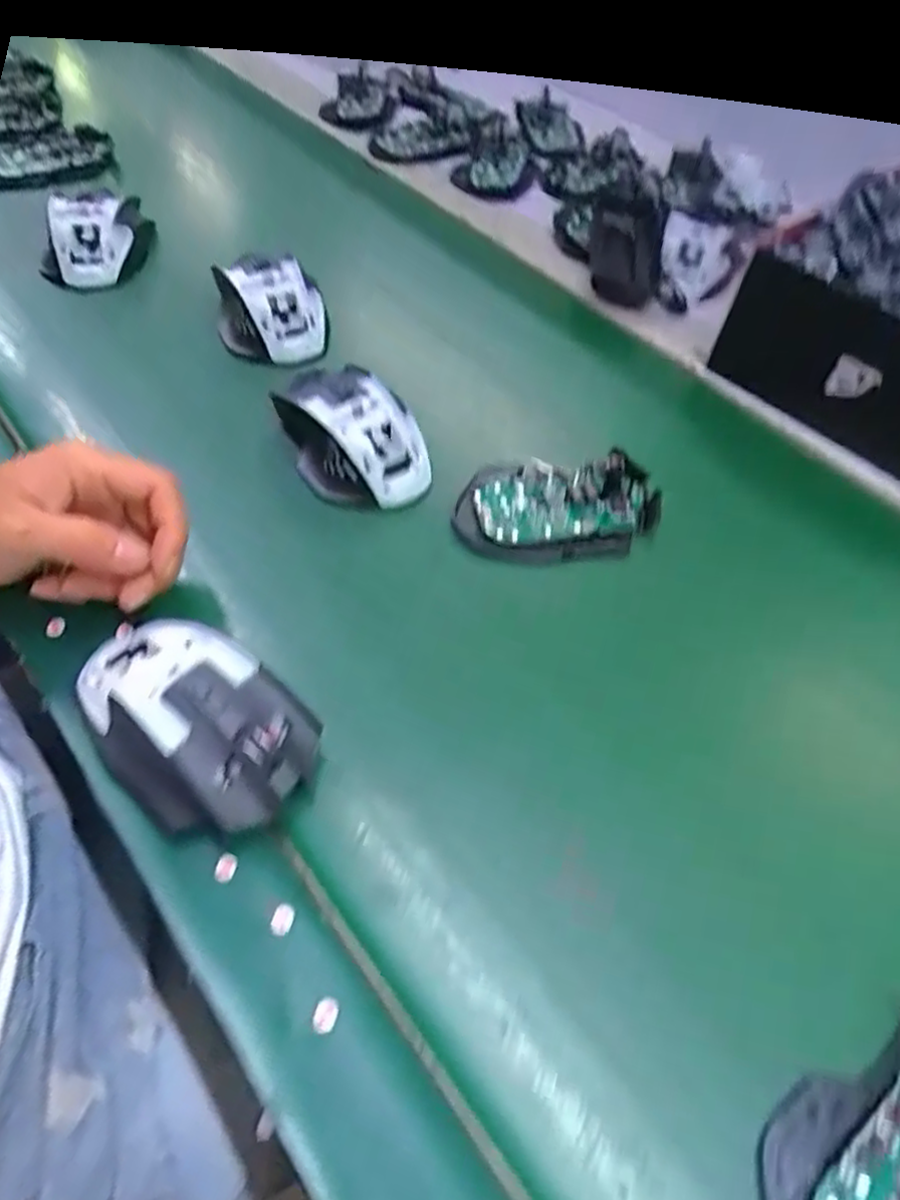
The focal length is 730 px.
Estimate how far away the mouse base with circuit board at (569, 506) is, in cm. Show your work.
Edge pixels: (450, 522), (662, 493)
Actual size: about 12.3 cm
Size in the image = sqrt((662 - 450)^2 + (522 - 493)^2) = 214 px
Distance = focal length * actual size / size in the image = 730 * 12.3 / 214 = 42.0 cm
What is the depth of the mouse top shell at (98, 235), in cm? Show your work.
Edge pixels: (47, 238), (155, 238)
Actual size: about 8.2 cm
Size in the image = 155 - 47 = 108 px
Distance = focal length * actual size / size in the image = 730 * 8.2 / 108 = 55.4 cm
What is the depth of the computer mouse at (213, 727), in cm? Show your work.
Edge pixels: (106, 640), (277, 818)
Actual size: about 10.5 cm
Size in the image = sqrt((277 - 106)^2 + (818 - 640)^2) = 247 px
Distance = focal length * actual size / size in the image = 730 * 10.5 / 247 = 31.0 cm
